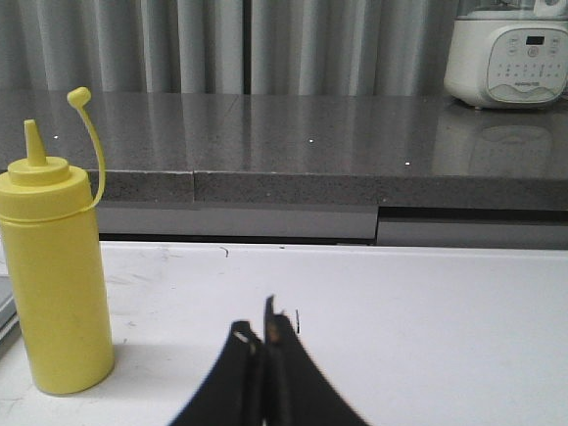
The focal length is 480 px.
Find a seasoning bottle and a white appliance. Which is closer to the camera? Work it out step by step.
Seasoning bottle: pixel (55, 275), depth ≈ 32.6 cm
White appliance: pixel (510, 54), depth ≈ 82.6 cm
Compare the depths: 32.6 < 82.6
Closer to the camera: seasoning bottle
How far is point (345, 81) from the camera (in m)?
1.12
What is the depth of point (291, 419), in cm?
7.2
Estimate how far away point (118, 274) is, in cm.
53.5
